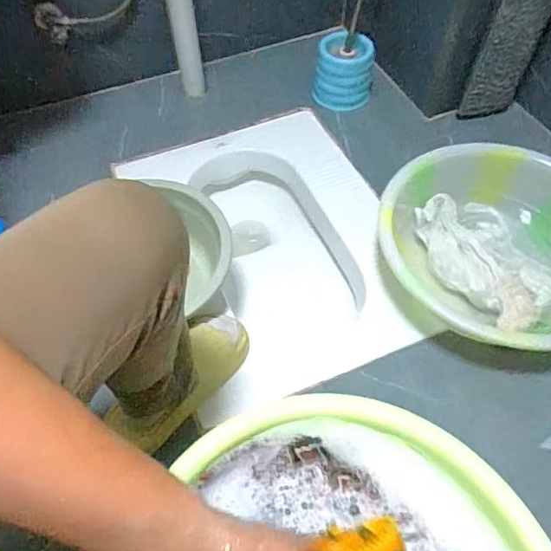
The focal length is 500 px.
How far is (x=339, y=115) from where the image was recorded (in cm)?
107.1

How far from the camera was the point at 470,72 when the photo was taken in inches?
38.10

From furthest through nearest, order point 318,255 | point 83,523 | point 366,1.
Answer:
point 318,255
point 366,1
point 83,523

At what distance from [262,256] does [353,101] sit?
0.39m

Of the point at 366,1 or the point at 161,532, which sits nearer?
the point at 161,532

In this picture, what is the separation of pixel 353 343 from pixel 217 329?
1.455ft

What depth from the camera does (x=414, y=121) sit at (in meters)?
1.08

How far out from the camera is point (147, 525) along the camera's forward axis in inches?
11.71

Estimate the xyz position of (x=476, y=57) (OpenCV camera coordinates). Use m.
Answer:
(0.386, -0.422, 0.941)

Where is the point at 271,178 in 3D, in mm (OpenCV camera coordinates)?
(-9, -214, 1063)

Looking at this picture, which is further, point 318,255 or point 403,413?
point 318,255

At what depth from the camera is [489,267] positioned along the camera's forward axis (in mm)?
780

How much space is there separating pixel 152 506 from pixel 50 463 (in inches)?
2.49

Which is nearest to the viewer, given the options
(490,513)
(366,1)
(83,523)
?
(83,523)

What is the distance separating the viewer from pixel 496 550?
0.50 m

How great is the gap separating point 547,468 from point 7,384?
2.288 ft

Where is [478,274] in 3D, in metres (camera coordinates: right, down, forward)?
(0.313, -0.005, 0.779)

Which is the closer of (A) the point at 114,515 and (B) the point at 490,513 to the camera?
(A) the point at 114,515

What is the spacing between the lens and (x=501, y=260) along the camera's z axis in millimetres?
792

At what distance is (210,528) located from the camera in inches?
12.07

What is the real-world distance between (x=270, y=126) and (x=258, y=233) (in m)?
0.23

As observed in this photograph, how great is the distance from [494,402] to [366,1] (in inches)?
28.37

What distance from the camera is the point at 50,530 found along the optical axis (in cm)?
28.7
